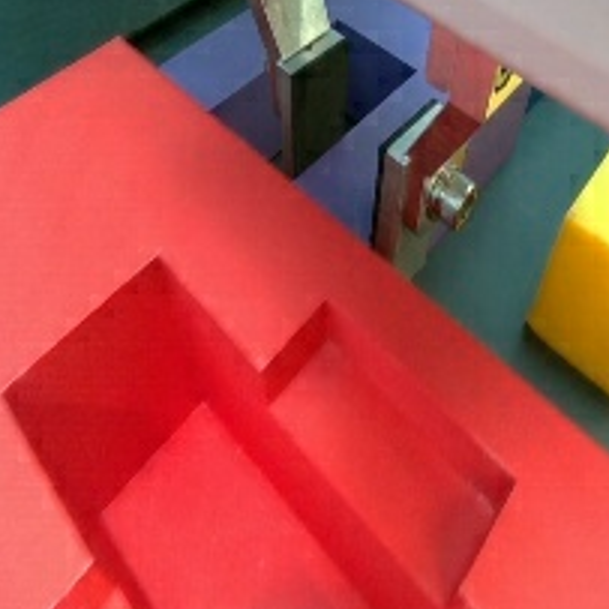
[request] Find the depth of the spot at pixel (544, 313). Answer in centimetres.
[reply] The z-distance from the camera to the spot at pixel (544, 313) is 14.2 centimetres.
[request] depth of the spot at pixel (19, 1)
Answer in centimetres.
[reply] The distance between the lens and the spot at pixel (19, 1) is 20.8 centimetres.
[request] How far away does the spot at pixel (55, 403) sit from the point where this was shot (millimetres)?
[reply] The distance from the camera to the spot at pixel (55, 403) is 94 millimetres.
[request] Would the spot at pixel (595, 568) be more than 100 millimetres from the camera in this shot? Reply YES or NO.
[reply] NO
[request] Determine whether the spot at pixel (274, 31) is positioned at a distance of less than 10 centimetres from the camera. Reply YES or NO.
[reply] NO
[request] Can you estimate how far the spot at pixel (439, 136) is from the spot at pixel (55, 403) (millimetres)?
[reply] Straight-line distance, the spot at pixel (55, 403) to the spot at pixel (439, 136): 96 millimetres.
